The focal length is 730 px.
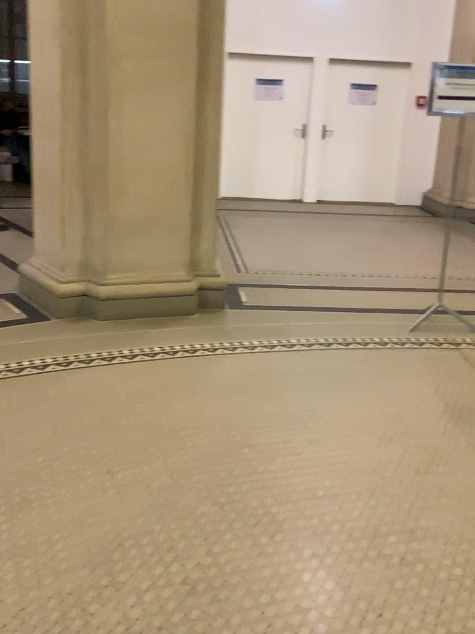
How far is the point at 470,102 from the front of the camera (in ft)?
15.3

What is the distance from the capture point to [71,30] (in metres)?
4.44

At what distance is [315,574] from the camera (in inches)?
94.4

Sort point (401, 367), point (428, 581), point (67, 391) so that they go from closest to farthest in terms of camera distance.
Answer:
point (428, 581)
point (67, 391)
point (401, 367)

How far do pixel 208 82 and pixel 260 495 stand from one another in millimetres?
3011

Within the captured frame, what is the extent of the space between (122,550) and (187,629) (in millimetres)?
422

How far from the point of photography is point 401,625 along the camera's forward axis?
2185 mm

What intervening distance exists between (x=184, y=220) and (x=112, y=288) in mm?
669

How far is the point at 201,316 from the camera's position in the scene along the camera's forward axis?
4.90 metres

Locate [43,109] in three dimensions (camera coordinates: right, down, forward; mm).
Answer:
(-1247, -1331, 4617)

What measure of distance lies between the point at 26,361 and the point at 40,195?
1.29 meters

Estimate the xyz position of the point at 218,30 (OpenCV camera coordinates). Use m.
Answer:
(-0.12, -1.90, 4.73)

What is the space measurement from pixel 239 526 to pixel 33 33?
11.0ft

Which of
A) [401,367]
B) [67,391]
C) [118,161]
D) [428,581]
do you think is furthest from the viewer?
[118,161]

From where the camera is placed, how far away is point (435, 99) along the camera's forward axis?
184 inches

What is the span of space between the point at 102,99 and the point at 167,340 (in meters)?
1.57

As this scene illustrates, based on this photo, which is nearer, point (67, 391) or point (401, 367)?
point (67, 391)

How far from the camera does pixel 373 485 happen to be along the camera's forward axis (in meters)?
2.95

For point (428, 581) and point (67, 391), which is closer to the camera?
point (428, 581)

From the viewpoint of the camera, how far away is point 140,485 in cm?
286

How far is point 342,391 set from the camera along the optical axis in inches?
151

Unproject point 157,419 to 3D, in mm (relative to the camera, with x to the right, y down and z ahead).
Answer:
(-374, 475, 3418)
